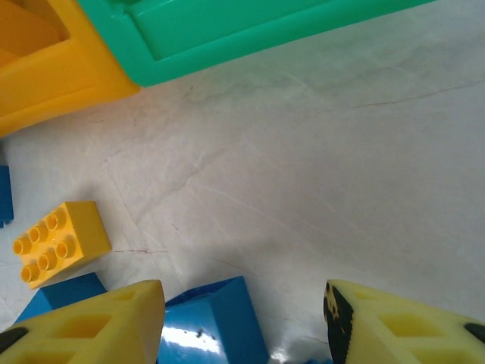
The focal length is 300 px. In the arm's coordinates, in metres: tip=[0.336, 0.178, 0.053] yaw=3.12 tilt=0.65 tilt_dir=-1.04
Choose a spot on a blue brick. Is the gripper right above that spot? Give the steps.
Blue brick: pixel (204, 326)
Going straight down, the gripper lands at: (278, 270)
Error right in the image ~ -0.019 m
Error up in the image ~ -0.015 m
Image right, in the arm's axes = (cos(yaw), sin(yaw)) = (cos(3.12), sin(3.12)) = (-1.000, 0.022)
Image up, in the arm's axes = (-sin(yaw), cos(yaw)) = (-0.022, -1.000)
Move = error right * image right + error up * image up = -0.019 * (-1.000, 0.022) + (-0.015) * (-0.022, -1.000) = (0.019, 0.015) m
Target = tip + move = (0.336, 0.178) + (0.019, 0.015) = (0.355, 0.193) m
Length of the move = sqrt(0.019**2 + 0.015**2) = 0.024 m
Lined up (within 0.02 m)? 0.024 >= 0.02, so no
